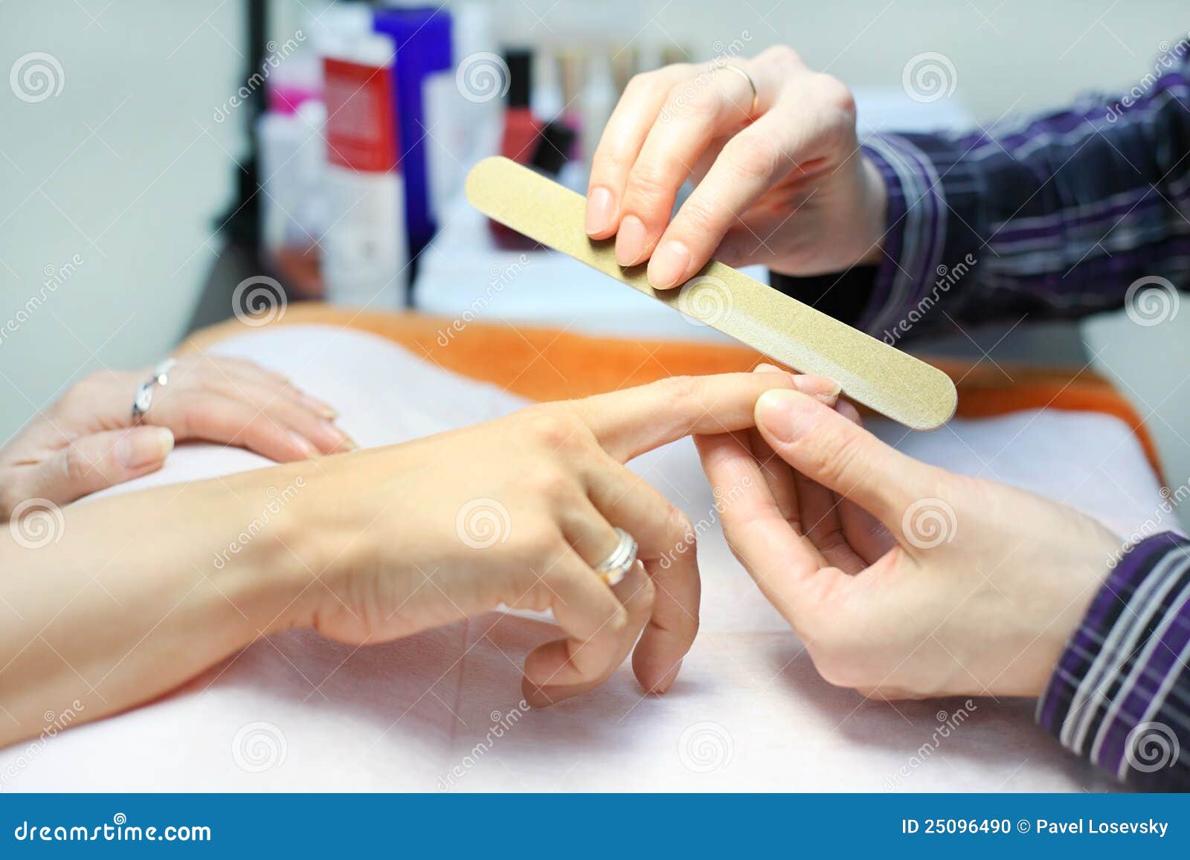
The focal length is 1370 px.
1. gripper aperture needed for the nail file at (x=727, y=303), in cm? Return JSON.
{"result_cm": 2.0}
2. longest dimension the nail file at (x=727, y=303)
[cm] Return JSON.
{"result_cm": 18.1}
3. Can I get the width of the cosmetic bottle on shelf at (x=363, y=178), in cm? Return JSON.
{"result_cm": 4.0}
4. Length of the cosmetic bottle on shelf at (x=363, y=178), in cm? Return JSON.
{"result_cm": 14.2}
5. What distance separates the nail file at (x=727, y=303) from the camera, in cm? Return JSON.
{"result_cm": 46.2}
